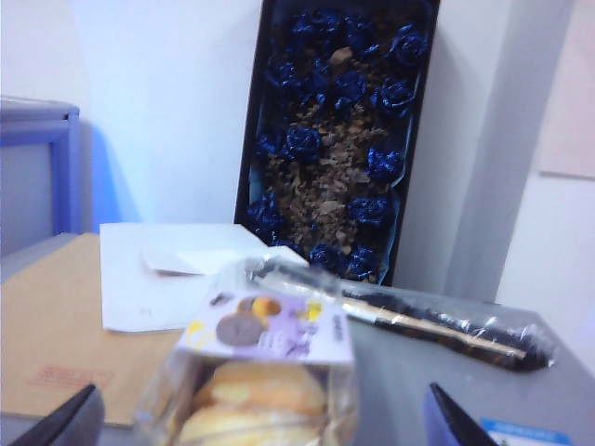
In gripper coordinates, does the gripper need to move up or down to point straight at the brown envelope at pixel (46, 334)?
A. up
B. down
B
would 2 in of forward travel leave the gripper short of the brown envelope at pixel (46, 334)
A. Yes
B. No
A
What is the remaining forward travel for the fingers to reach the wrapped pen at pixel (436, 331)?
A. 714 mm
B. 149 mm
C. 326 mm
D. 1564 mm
B
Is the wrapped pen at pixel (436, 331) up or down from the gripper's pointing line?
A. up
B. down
B
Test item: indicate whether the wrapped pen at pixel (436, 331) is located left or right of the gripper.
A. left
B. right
B
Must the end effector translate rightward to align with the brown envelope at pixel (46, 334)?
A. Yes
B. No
B
